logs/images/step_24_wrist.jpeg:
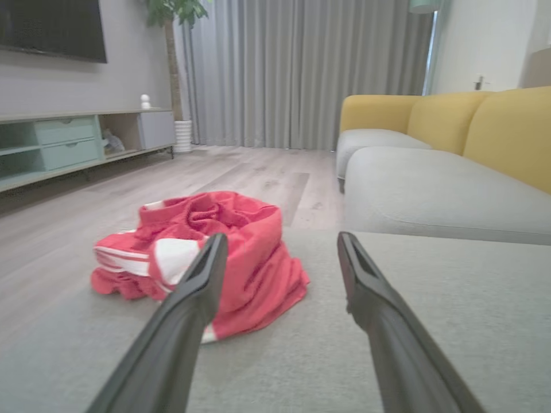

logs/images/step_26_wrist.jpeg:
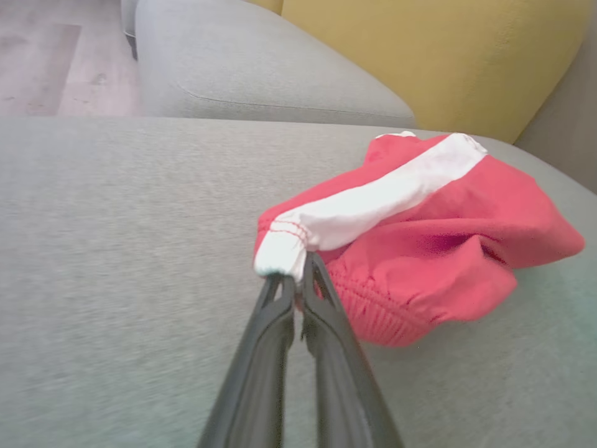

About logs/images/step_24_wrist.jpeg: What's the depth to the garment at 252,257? It's about 0.8 feet away.
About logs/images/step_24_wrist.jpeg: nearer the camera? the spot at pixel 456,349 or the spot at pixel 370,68 The spot at pixel 456,349.
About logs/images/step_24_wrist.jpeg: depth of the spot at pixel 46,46 Maybe 6.0 feet.
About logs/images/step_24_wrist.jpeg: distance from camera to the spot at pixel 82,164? 6.2 feet, roughly.
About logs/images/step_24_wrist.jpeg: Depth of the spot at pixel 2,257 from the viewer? That's 3.5 feet.
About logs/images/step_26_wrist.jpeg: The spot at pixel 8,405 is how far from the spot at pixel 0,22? Roughly 7.4 feet.
